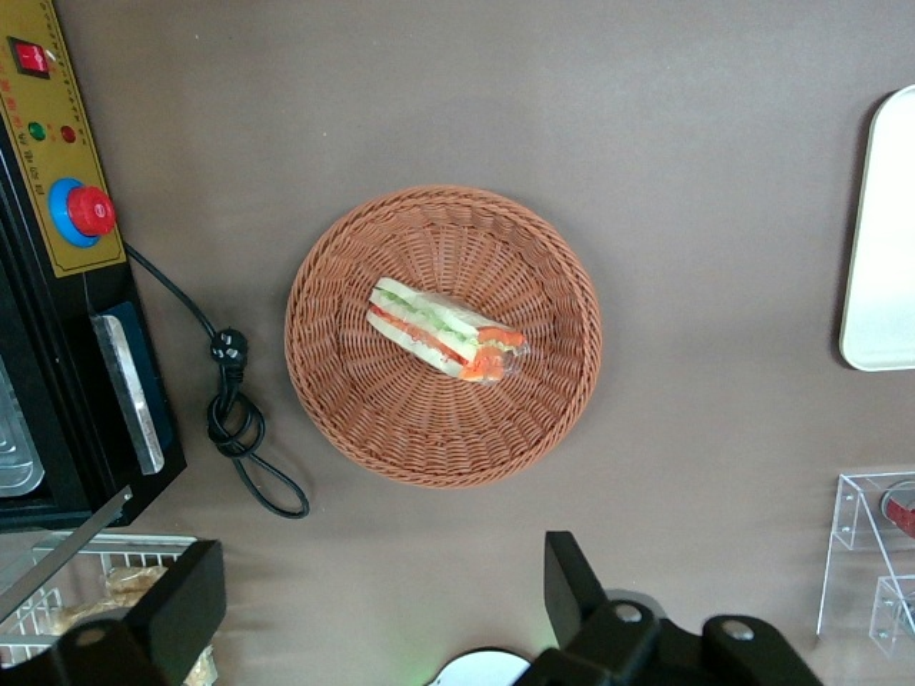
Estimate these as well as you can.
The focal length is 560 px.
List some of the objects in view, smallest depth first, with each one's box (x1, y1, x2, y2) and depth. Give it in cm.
wrapped sandwich: [366, 277, 528, 384], 44.2 cm
black yellow electric oven: [0, 0, 184, 530], 47.6 cm
white tray: [841, 86, 915, 372], 54.8 cm
round wicker basket: [286, 186, 602, 489], 57.9 cm
packaged bread: [47, 566, 217, 686], 64.2 cm
clear acrylic stand: [816, 472, 915, 683], 65.0 cm
white wire basket: [0, 533, 216, 686], 69.2 cm

